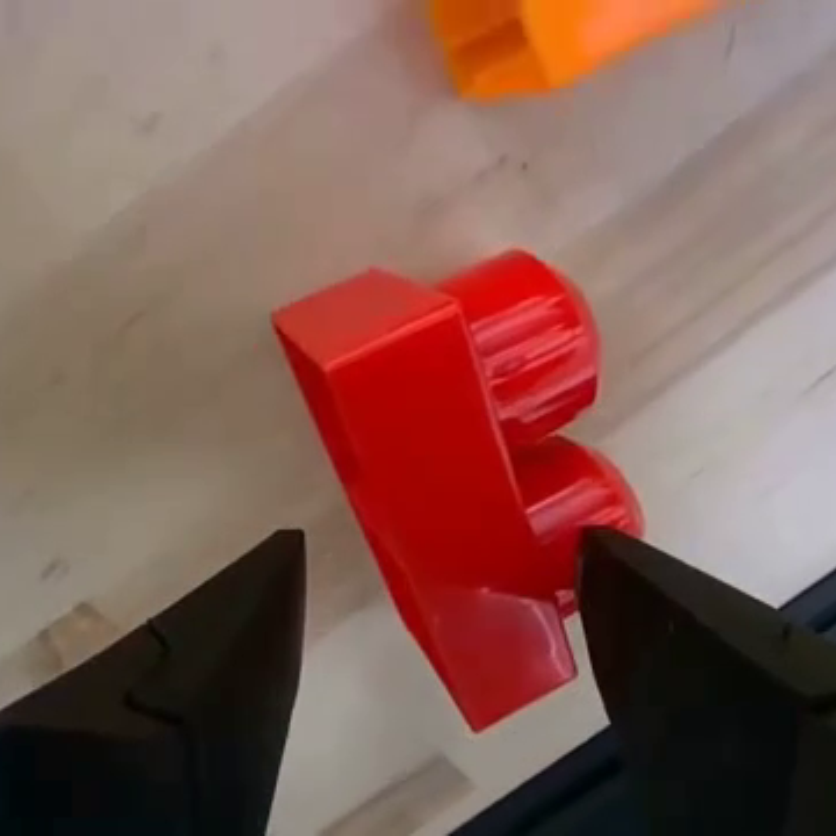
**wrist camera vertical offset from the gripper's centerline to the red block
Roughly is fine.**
2 cm up

